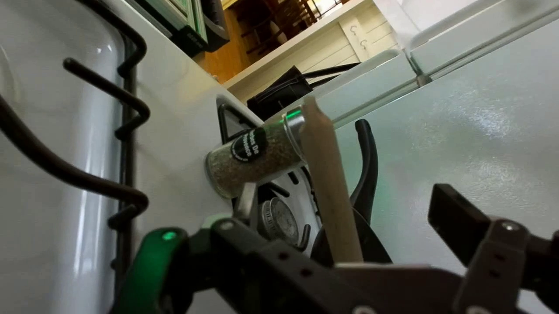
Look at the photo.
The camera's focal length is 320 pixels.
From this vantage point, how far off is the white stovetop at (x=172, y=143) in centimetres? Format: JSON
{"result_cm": 23.2}

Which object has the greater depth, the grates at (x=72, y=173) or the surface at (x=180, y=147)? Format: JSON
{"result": "surface at (x=180, y=147)"}

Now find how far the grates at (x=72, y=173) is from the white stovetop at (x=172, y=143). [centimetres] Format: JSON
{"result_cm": 11.0}

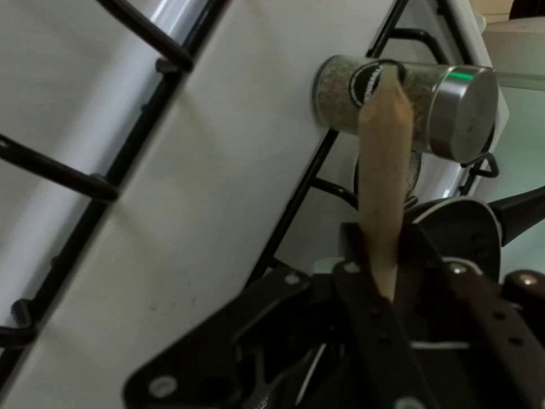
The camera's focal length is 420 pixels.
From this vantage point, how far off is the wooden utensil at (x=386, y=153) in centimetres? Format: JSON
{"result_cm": 12.9}

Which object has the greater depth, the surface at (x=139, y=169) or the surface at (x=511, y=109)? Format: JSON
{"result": "surface at (x=511, y=109)"}

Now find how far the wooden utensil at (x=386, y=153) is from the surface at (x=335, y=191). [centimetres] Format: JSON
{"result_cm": 12.8}

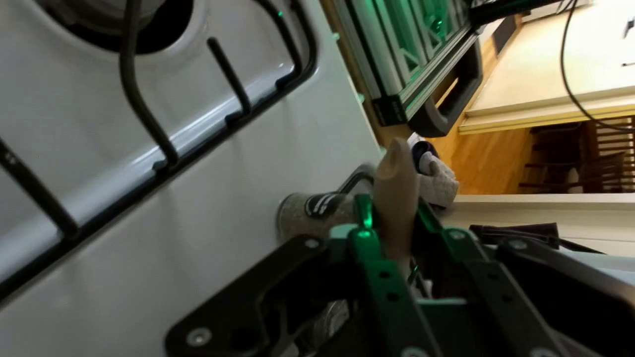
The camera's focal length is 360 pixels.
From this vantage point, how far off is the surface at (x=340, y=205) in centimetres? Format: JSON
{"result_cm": 24.0}

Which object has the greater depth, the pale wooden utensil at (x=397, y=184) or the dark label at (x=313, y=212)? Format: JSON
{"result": "dark label"}

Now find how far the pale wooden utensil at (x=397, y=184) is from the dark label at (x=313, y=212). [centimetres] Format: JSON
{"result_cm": 11.1}

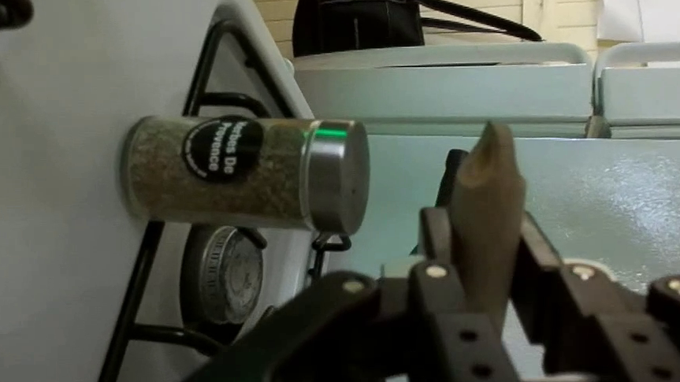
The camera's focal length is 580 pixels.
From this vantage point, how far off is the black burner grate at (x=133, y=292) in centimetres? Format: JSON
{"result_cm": 23.9}

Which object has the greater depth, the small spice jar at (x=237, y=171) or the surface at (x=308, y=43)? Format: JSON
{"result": "surface at (x=308, y=43)"}

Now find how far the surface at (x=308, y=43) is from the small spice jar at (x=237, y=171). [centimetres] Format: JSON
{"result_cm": 138.4}

